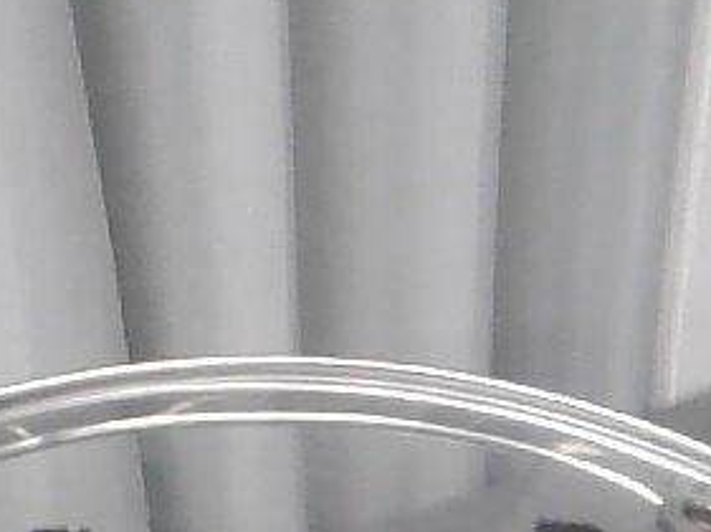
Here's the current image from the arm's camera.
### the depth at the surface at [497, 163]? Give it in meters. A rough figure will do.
0.66 meters or so.

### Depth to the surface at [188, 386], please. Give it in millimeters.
Estimated at 213 millimeters.

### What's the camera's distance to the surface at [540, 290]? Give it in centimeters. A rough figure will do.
73 centimeters from the camera.

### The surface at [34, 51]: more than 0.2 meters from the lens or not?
Yes

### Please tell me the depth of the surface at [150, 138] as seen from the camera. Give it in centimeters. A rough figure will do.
Roughly 56 centimeters from the viewpoint.

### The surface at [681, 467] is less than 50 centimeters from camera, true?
Yes

